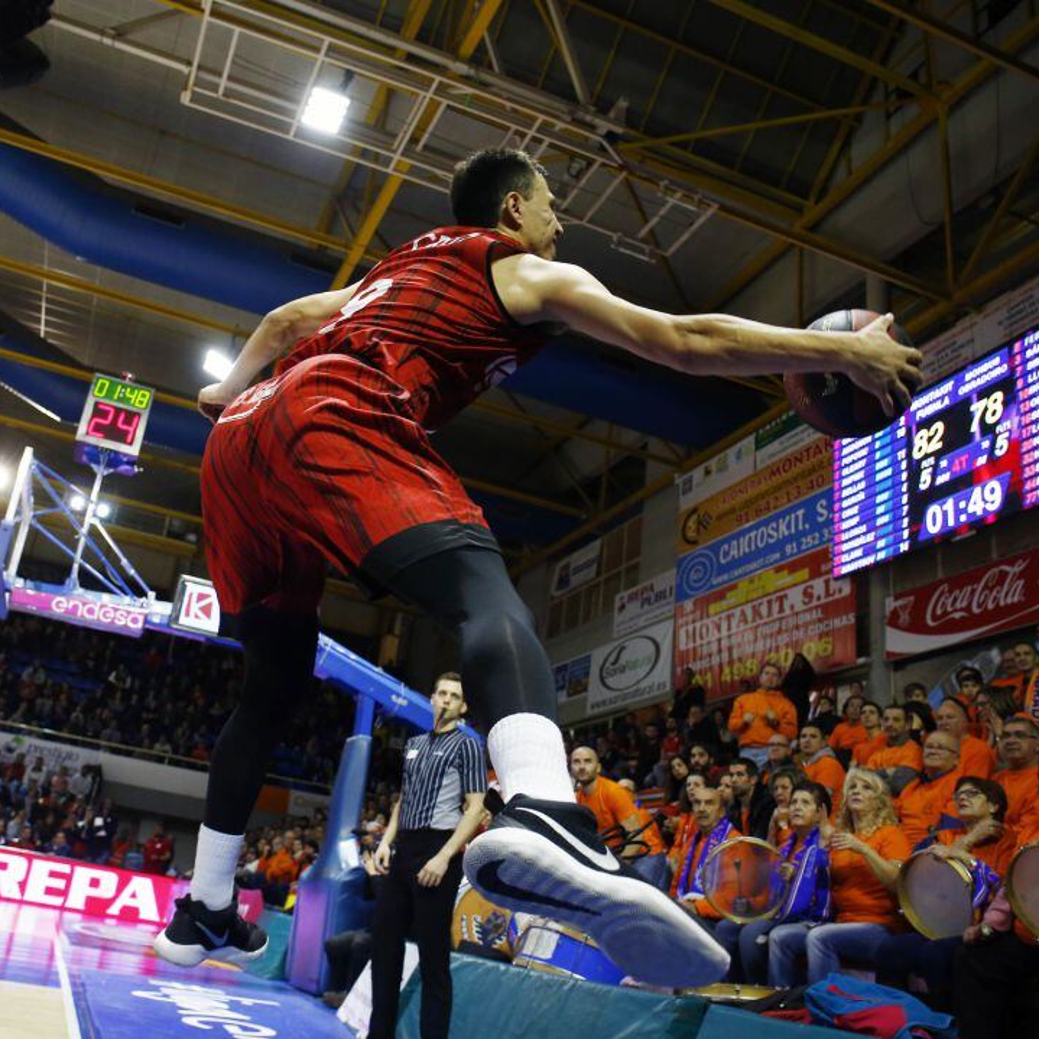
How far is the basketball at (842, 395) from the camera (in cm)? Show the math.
Opposite edges: (846, 309), (846, 439)
Actual span: about 27.3 cm
Span in pixels = 439 - 309 = 130 px
Focal length: about 1020 px
Distance = focal length * actual span / span in pixels = 1020 * 27.3 / 130 = 214.2 cm
